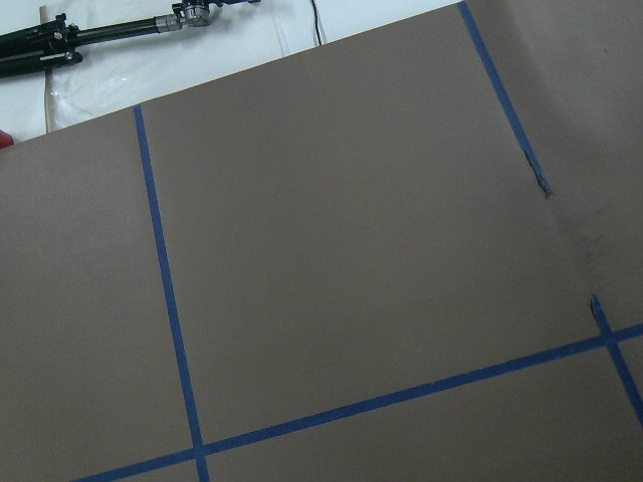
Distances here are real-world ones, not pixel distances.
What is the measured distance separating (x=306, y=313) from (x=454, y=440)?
0.586 ft

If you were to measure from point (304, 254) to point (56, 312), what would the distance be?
0.908 ft

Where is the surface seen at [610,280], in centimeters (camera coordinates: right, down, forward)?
(27.1, 3.5, 43.9)

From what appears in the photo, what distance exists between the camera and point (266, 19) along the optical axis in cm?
62.5

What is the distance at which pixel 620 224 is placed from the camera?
450mm

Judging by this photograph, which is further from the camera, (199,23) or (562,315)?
(199,23)

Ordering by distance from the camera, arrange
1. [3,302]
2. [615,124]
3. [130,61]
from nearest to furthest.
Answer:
[615,124] → [3,302] → [130,61]

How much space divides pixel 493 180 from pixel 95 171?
0.442m

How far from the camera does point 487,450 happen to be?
417 mm

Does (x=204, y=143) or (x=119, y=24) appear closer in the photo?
(x=204, y=143)

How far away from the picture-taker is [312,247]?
0.484 meters

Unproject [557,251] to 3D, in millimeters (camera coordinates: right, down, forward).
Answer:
(227, 8, 452)

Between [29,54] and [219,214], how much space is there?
388 mm

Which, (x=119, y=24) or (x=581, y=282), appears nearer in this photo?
(x=581, y=282)

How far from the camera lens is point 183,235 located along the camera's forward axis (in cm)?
50.7

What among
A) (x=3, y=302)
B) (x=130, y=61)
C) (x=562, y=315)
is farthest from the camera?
(x=130, y=61)

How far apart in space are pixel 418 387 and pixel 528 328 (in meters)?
0.117

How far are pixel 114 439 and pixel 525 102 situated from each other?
0.545m

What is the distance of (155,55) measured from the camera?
0.626m

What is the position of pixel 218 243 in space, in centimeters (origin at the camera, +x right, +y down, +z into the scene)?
(-11.0, 0.0, 49.9)

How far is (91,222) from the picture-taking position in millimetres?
525

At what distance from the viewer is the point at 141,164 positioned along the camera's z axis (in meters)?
0.535

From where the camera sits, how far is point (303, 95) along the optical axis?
0.530m
